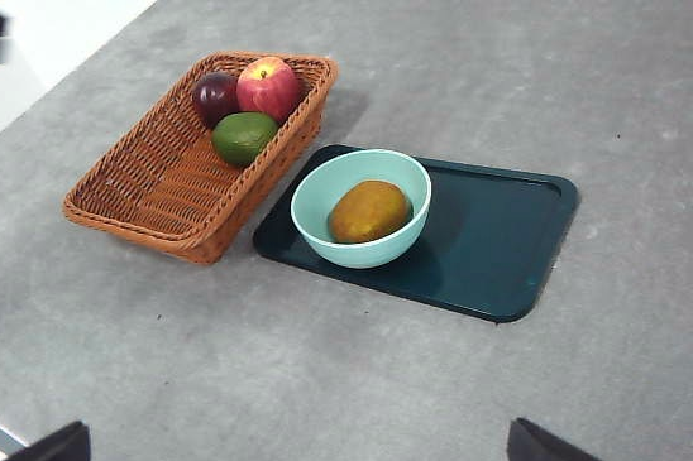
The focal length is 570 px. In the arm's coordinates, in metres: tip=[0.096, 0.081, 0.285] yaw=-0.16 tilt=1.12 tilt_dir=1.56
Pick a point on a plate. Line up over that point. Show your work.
Plate: pixel (491, 241)
Where the gripper would land: below the image
Error right in the image: about 0.092 m
Error up in the image: about 0.304 m
Image right, in the arm's axes = (cos(yaw), sin(yaw)) = (cos(-0.16), sin(-0.16)) = (0.987, -0.159)
Image up, in the arm's axes = (-sin(yaw), cos(yaw)) = (0.159, 0.987)
Move = error right * image right + error up * image up = 0.092 * (0.987, -0.159) + 0.304 * (0.159, 0.987) = (0.139, 0.285) m
Goal = tip + move = (0.096, 0.081) + (0.139, 0.285) = (0.235, 0.366) m
Length of the move = sqrt(0.139^2 + 0.285^2) = 0.317 m
Lined up before moving (within 0.02 m)? 0.317 >= 0.02, so no
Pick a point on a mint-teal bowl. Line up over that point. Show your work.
Mint-teal bowl: pixel (395, 248)
Where the gripper would land: below the image
Error right in the image: about 0.014 m
Error up in the image: about 0.270 m
Image right, in the arm's axes = (cos(yaw), sin(yaw)) = (cos(-0.16), sin(-0.16)) = (0.987, -0.159)
Image up, in the arm's axes = (-sin(yaw), cos(yaw)) = (0.159, 0.987)
Move = error right * image right + error up * image up = 0.014 * (0.987, -0.159) + 0.270 * (0.159, 0.987) = (0.057, 0.264) m
Goal = tip + move = (0.096, 0.081) + (0.057, 0.264) = (0.153, 0.345) m
Length of the move = sqrt(0.057^2 + 0.264^2) = 0.270 m
Lined up before moving (within 0.02 m)? 0.270 >= 0.02, so no
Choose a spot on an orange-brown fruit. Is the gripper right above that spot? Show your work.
Orange-brown fruit: pixel (368, 212)
Where the gripper would land: below the image
Error right in the image: about -0.003 m
Error up in the image: about 0.318 m
Image right, in the arm's axes = (cos(yaw), sin(yaw)) = (cos(-0.16), sin(-0.16)) = (0.987, -0.159)
Image up, in the arm's axes = (-sin(yaw), cos(yaw)) = (0.159, 0.987)
Move = error right * image right + error up * image up = -0.003 * (0.987, -0.159) + 0.318 * (0.159, 0.987) = (0.048, 0.314) m
Goal = tip + move = (0.096, 0.081) + (0.048, 0.314) = (0.144, 0.395) m
Length of the move = sqrt(0.048^2 + 0.314^2) = 0.318 m
Lined up (within 0.02 m)? 0.318 >= 0.02, so no
